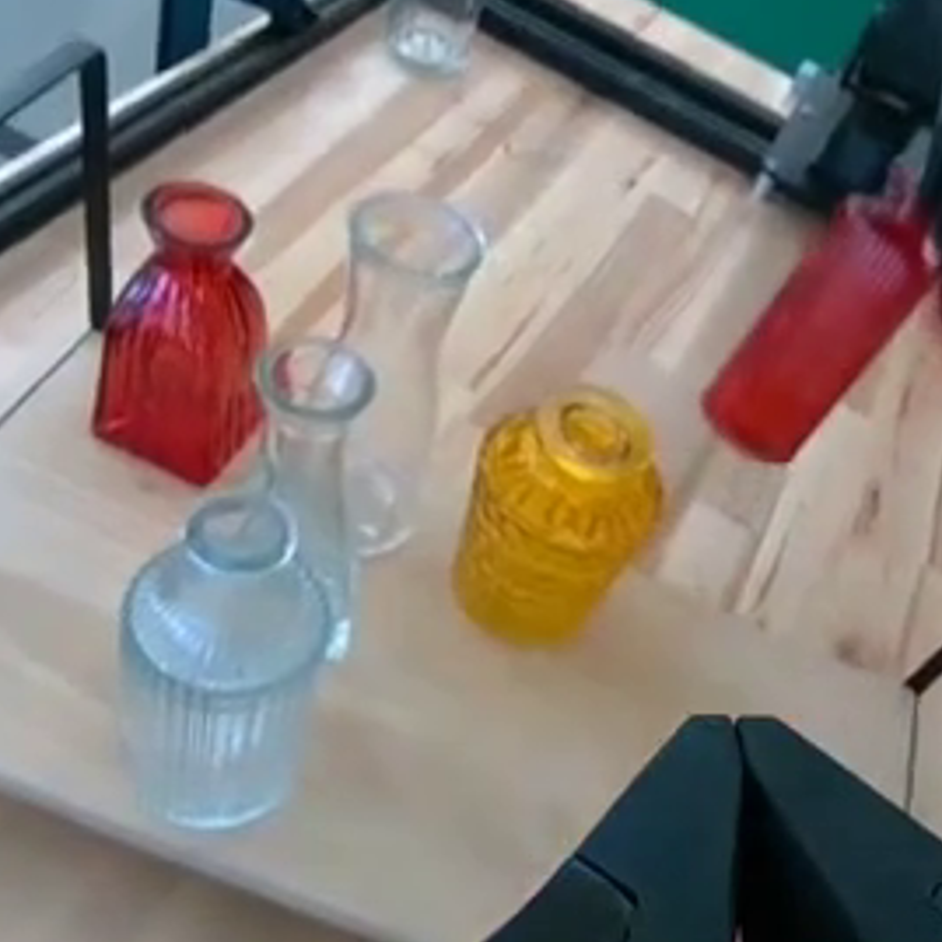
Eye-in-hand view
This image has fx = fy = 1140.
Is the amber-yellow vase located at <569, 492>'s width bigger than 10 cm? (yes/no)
no

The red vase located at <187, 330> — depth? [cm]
42.0 cm

